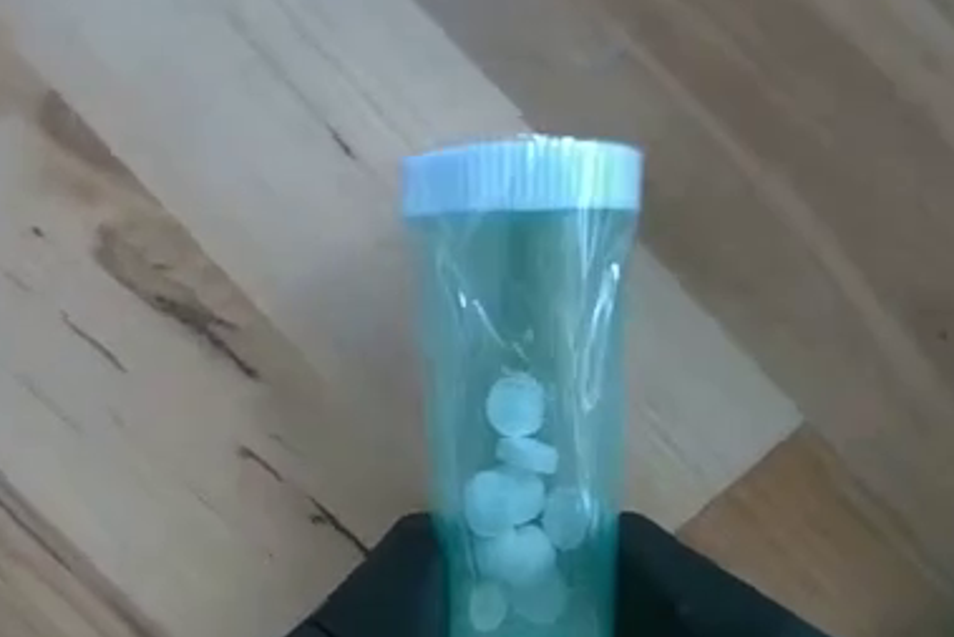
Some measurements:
Taking its longest dimension, the white cap at [524, 180] measures about 2.7 centimetres.
Measured from the camera, the white cap at [524, 180] is 8.7 centimetres away.
Looking through the camera, the green medicine bottle at [524, 386] is about 9.3 centimetres away.
The vector from the white cap at [524, 180] to the green medicine bottle at [524, 386] has a length of 2.3 centimetres.
